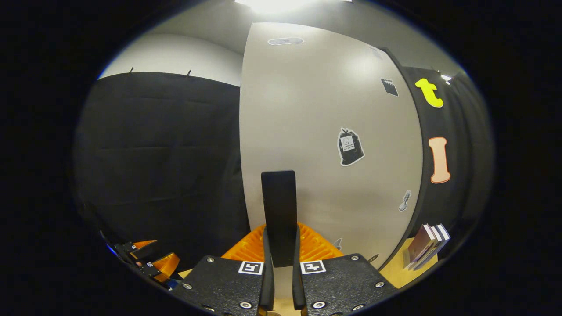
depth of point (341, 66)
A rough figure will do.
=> 178 millimetres.
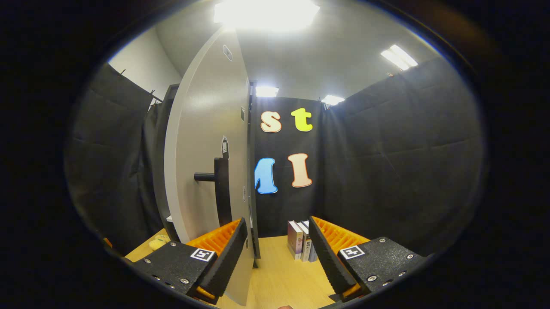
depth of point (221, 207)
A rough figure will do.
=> 131 millimetres.
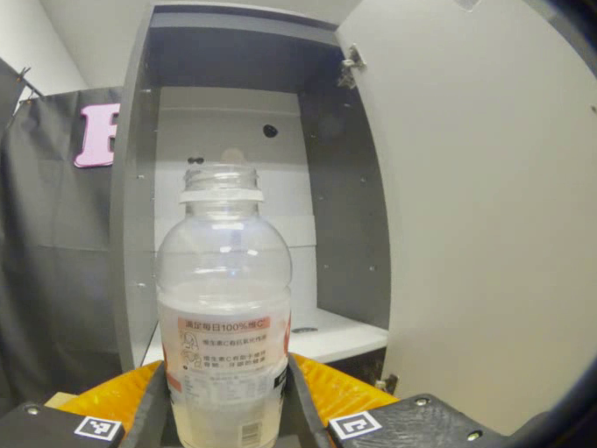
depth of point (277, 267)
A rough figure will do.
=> 117 millimetres.
